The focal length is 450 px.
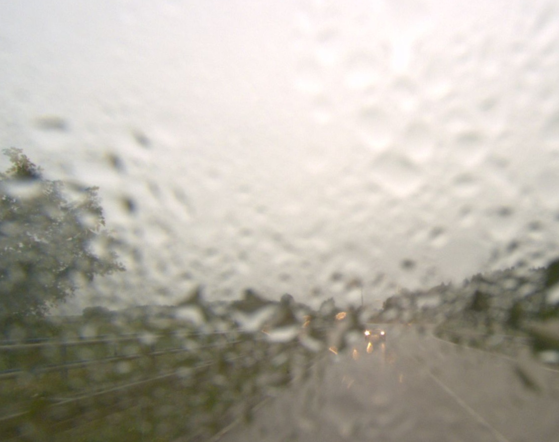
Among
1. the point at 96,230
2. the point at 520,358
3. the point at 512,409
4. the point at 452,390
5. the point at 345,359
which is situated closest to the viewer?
the point at 512,409

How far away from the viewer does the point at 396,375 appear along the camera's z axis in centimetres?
1246

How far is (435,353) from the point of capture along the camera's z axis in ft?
65.9

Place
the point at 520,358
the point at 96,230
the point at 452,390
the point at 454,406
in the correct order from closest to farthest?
the point at 454,406
the point at 452,390
the point at 96,230
the point at 520,358

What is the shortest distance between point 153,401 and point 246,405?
8.90 ft

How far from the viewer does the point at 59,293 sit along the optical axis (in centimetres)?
1535

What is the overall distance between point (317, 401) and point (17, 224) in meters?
8.69

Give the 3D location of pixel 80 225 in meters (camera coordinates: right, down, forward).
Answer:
(-5.04, 0.29, 13.60)

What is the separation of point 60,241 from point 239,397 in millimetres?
6577

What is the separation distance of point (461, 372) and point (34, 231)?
473 inches

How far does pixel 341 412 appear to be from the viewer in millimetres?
7713

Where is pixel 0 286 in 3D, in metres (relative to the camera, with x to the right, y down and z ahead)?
(-6.41, 1.72, 12.19)

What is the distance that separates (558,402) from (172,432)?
672 centimetres

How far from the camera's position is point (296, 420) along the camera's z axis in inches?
288

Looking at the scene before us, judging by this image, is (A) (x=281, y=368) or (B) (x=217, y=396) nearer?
(B) (x=217, y=396)

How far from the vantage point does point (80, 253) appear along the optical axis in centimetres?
1461

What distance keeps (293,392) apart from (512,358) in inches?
413

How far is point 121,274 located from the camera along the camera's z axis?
15490 millimetres

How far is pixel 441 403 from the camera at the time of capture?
26.1ft

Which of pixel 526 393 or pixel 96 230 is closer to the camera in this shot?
pixel 526 393

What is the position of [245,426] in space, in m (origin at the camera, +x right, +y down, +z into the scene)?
(-0.54, 3.34, 7.18)

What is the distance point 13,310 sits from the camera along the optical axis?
42.3 feet

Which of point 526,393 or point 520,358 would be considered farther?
point 520,358
